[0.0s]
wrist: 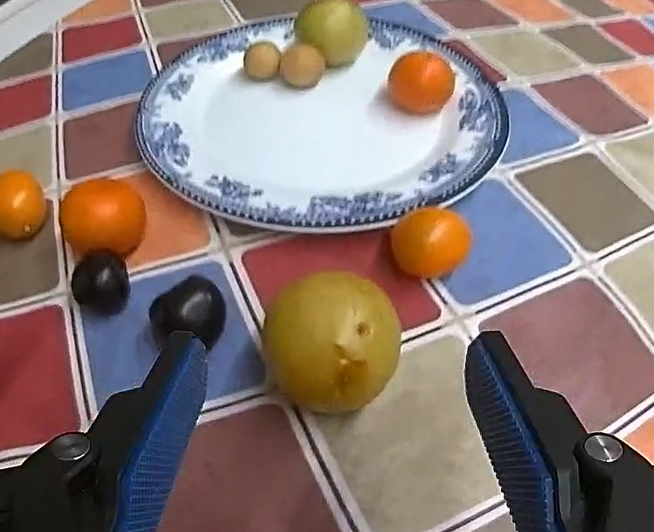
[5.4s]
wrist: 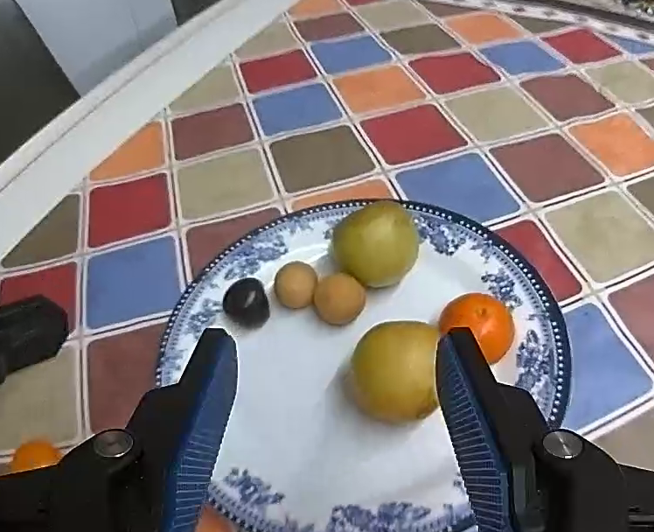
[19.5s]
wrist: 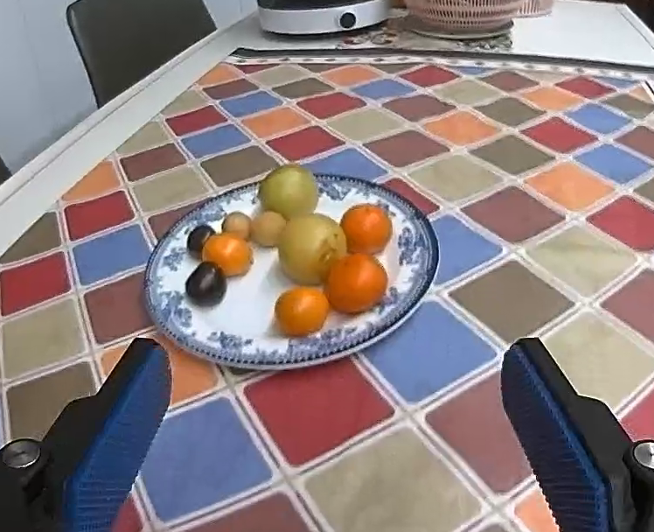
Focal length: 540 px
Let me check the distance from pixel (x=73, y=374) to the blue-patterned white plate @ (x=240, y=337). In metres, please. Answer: roughly 0.123 m
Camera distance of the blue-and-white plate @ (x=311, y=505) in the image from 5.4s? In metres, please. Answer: The camera is 0.234 m from the blue-and-white plate @ (x=311, y=505) in the image from 5.4s.
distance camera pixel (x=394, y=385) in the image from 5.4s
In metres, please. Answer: The depth is 0.237 m.
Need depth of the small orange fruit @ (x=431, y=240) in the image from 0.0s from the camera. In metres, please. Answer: Roughly 0.223 m from the viewpoint.
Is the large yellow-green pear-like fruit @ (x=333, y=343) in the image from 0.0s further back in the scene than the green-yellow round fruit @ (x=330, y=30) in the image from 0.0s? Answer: No
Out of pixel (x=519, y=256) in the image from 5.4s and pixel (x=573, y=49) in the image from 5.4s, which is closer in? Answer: Pixel (x=519, y=256) in the image from 5.4s, it seems.
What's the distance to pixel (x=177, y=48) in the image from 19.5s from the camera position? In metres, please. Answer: 1.063 m from the camera.
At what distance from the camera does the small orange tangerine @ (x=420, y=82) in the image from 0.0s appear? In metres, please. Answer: Depth: 0.296 m.
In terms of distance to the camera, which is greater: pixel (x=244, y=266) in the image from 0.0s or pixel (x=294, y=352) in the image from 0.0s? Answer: The farther one is pixel (x=244, y=266) in the image from 0.0s.
